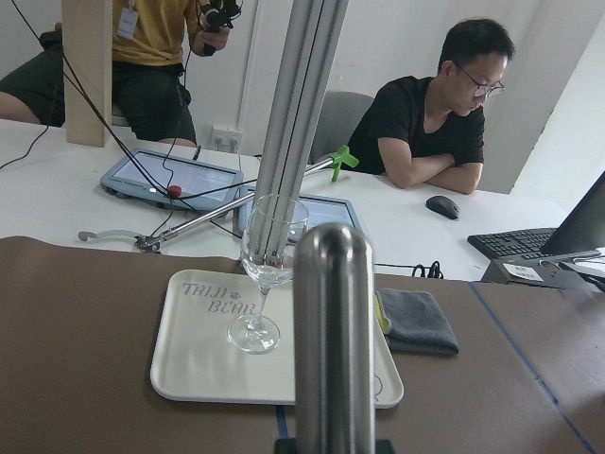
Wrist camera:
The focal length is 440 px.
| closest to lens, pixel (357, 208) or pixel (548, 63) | pixel (357, 208) |
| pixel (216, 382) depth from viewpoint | 508 mm |
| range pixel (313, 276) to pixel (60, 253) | 647 mm |
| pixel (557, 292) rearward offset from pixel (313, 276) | 775 mm |
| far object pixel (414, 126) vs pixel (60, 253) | pixel (414, 126) |
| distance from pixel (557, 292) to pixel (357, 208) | 533 mm |
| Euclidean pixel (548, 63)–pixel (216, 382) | 2287 mm |
